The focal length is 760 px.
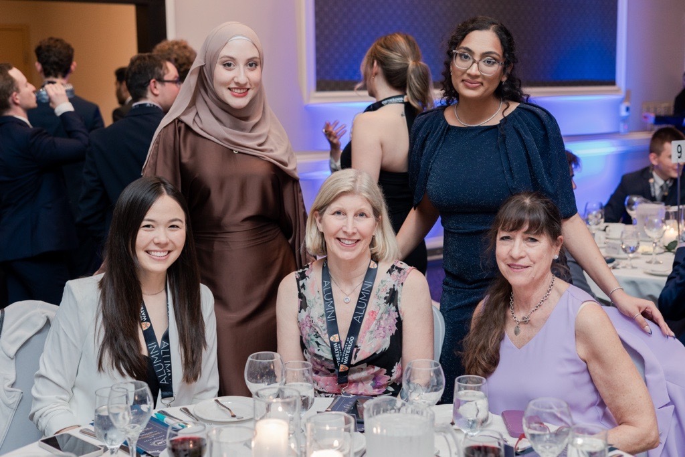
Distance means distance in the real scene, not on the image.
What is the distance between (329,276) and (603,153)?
588cm

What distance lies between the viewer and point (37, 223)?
4320 mm

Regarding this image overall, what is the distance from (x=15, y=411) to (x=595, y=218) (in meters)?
3.45

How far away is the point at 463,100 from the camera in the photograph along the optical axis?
2.62 m

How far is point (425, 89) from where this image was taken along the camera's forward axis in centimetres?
343

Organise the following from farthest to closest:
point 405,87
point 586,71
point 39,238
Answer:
point 586,71
point 39,238
point 405,87

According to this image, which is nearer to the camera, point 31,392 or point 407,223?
point 31,392

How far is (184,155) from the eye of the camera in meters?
2.81

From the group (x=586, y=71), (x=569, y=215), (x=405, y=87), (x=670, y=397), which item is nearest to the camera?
(x=670, y=397)

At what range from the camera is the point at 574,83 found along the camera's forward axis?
24.1ft

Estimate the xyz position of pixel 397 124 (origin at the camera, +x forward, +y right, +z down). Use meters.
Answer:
(3.38, 0.24, -0.46)

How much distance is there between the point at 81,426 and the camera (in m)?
1.92

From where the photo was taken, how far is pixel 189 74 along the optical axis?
285 cm

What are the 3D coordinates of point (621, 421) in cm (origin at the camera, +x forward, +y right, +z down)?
(196, 72, 50)

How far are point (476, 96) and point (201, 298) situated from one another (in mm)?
1104

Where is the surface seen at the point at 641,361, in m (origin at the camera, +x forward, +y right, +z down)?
(2.12, 0.83, 0.37)

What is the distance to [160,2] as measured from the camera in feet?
16.4

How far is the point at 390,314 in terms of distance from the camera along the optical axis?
2324 millimetres

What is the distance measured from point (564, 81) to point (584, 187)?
1.08 meters

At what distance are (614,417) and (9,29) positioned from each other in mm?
7954

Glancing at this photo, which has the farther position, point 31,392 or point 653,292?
point 653,292

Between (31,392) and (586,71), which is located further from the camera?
(586,71)

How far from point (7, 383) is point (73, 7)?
23.3 ft
